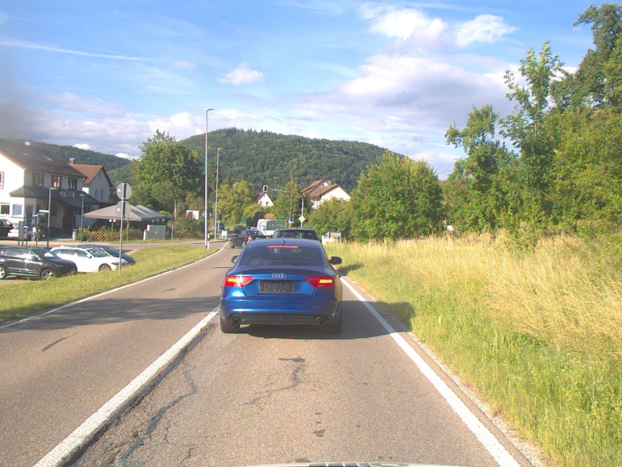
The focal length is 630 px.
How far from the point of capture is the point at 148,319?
10.8m

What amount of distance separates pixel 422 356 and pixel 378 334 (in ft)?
5.55

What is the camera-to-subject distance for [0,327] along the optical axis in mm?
9812

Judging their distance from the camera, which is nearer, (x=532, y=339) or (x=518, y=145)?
(x=532, y=339)

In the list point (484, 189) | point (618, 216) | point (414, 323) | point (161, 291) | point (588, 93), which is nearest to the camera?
point (414, 323)

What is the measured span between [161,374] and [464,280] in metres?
9.03

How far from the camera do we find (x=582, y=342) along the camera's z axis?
25.7 ft

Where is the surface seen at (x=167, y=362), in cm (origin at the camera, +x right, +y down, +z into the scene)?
(-165, 141, 729)

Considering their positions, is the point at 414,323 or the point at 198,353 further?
the point at 414,323

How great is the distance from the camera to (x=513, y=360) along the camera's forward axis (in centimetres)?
668

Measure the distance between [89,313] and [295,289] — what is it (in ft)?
16.1

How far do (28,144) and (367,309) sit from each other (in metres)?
76.8

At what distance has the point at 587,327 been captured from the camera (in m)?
7.82

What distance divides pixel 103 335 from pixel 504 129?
49.1 feet

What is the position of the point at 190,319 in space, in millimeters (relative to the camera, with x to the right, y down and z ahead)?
(-2062, 1407, 10813)

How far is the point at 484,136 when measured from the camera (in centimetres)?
3654

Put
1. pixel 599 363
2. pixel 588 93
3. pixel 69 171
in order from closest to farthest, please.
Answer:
pixel 599 363 < pixel 588 93 < pixel 69 171

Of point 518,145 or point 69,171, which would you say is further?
point 69,171

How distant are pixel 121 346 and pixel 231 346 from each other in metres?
1.43

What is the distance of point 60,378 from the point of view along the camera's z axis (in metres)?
6.52

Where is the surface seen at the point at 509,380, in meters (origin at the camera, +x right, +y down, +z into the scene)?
(1.97, 1.39, 6.19)

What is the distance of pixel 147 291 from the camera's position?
1562 centimetres

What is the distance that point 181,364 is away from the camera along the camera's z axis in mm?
7265
